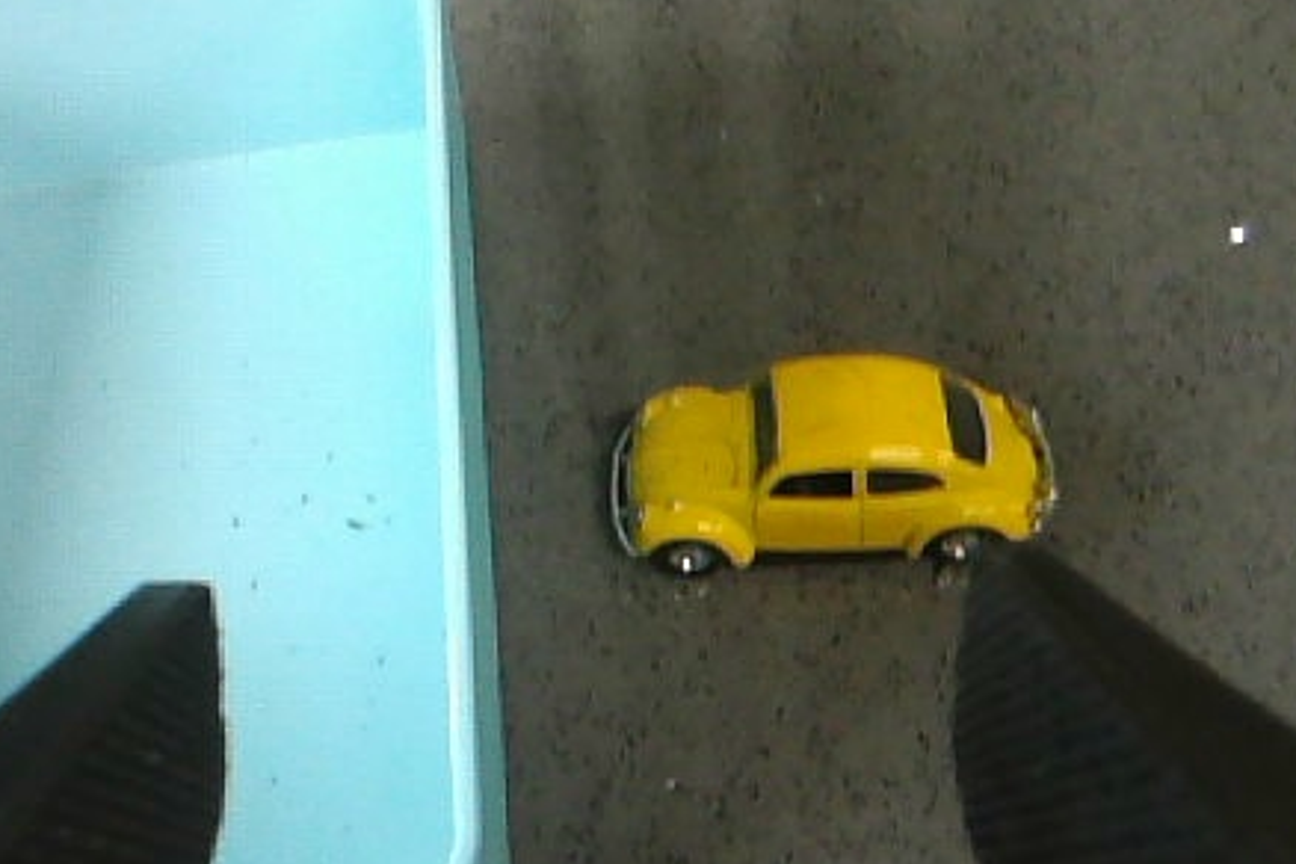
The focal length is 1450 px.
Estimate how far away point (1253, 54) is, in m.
0.489
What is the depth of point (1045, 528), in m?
0.378
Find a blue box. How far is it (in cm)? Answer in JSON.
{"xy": [78, 300], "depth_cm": 47.1}
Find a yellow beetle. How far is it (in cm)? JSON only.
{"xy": [847, 454], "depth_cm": 35.5}
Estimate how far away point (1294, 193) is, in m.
0.444
